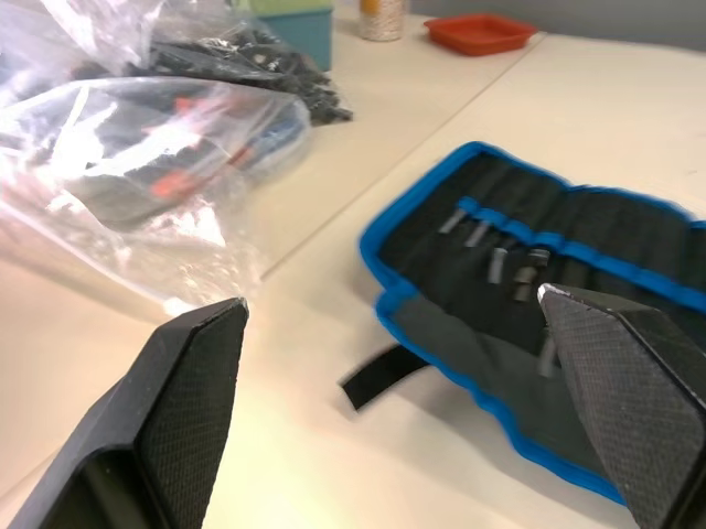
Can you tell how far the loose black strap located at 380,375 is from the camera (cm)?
roughly 17.9 cm
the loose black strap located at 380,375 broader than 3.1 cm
no
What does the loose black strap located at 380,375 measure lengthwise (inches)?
roughly 1.3 in
